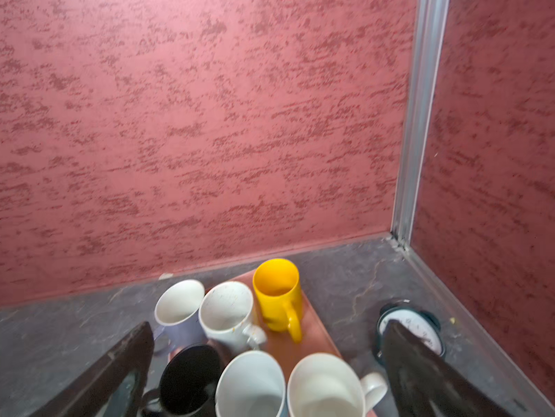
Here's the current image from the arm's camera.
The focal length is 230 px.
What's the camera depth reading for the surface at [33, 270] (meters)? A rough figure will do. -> Depth: 0.56 meters.
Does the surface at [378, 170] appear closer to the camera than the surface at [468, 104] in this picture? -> nope
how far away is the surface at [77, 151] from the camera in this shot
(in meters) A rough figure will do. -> Roughly 0.44 meters from the viewpoint.
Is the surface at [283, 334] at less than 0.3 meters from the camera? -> nope
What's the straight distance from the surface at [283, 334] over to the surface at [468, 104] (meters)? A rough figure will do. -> Roughly 0.47 meters in a straight line.
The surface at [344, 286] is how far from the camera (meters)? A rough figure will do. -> 0.50 meters, roughly.
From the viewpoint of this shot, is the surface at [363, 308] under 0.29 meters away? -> nope
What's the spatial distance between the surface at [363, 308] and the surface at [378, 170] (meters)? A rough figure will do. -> About 0.28 meters, straight-line.
